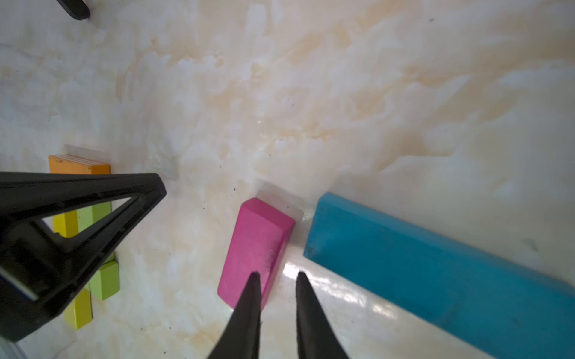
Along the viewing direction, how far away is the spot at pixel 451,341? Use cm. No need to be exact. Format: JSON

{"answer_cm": 9}

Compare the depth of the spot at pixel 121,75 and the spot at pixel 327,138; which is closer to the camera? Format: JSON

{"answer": "spot at pixel 327,138"}

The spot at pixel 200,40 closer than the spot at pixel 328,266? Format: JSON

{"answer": false}

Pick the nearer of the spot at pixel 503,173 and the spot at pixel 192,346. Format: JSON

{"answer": "spot at pixel 503,173"}

